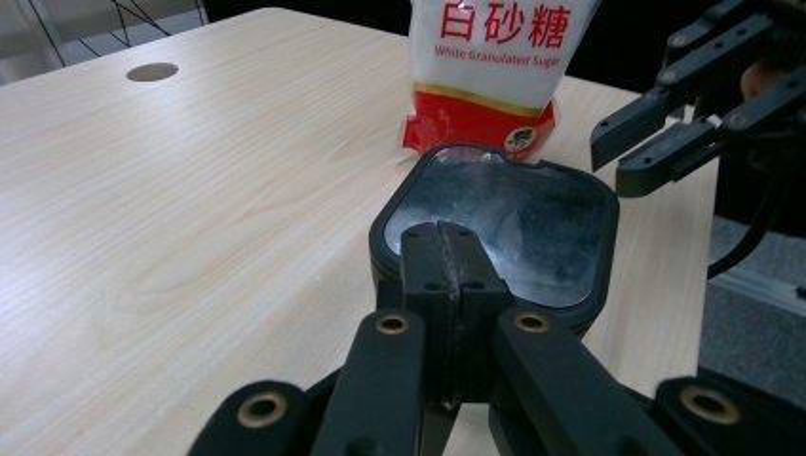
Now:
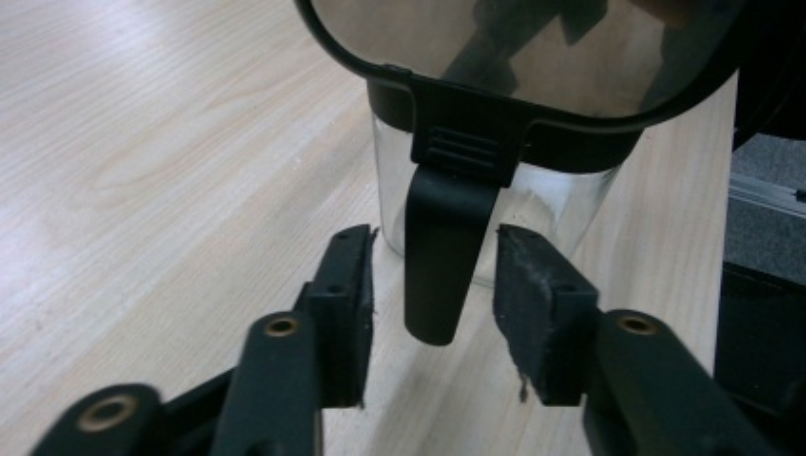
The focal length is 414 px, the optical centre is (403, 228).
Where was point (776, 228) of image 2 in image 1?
[778, 325]
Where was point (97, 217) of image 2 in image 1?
[139, 322]
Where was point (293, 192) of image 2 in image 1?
[312, 310]
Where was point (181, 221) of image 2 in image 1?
[212, 331]
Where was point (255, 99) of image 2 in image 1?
[284, 212]
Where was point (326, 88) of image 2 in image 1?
[347, 205]
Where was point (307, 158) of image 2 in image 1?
[326, 275]
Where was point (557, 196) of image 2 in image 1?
hidden
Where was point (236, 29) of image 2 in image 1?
[272, 139]
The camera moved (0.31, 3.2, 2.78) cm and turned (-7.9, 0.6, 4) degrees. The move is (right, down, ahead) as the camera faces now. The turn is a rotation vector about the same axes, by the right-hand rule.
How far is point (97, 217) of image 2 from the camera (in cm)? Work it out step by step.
Match in image 1: (139, 322)
Lens distortion: small
Corrected for the turn = (139, 322) rotated by (7.9, -0.6, -4) degrees = (145, 282)
Parallax in y = 282 − 217 = 65 px
Pixels from centre = 282 − 228 = 54 px
Depth = (focal length × move down − pixels from centre × move ahead) / parallax = (414 × 3.2 − 54 × 2.78) / 65 = (1324.8 − 150.12) / 65 = 1174.68 / 65 = 18.1 cm
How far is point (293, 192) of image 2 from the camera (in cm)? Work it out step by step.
Match in image 1: (312, 310)
Lens distortion: small
Corrected for the turn = (312, 310) rotated by (7.9, -0.6, -4) degrees = (313, 258)
Parallax in y = 258 − 192 = 66 px
Pixels from centre = 258 − 228 = 30 px
Depth = (focal length × move down − pixels from centre × move ahead) / parallax = (414 × 3.2 − 30 × 2.78) / 66 = (1324.8 − 83.4) / 66 = 1241.4 / 66 = 18.8 cm
